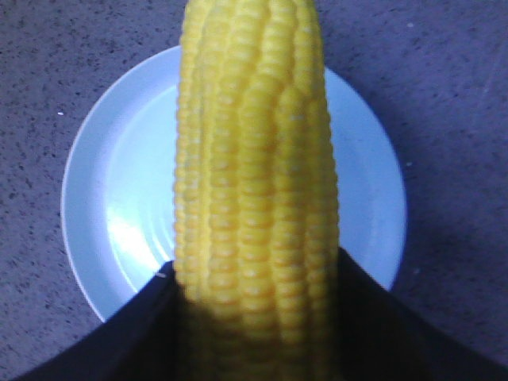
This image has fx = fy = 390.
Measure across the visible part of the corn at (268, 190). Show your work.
Physical span ≈ 4.0 cm
Edges: (175, 190), (336, 190)
Span in pixels = 336 - 175 = 161 px
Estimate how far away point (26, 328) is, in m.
0.232
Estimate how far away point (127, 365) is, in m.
0.065
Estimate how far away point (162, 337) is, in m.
0.075
